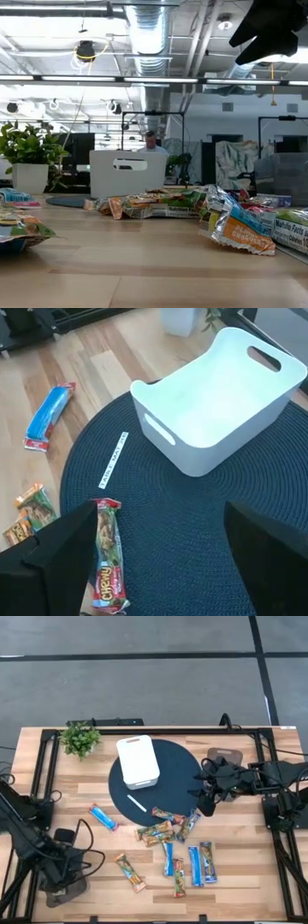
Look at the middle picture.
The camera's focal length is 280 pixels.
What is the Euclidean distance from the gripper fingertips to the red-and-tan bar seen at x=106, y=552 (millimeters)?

217 mm

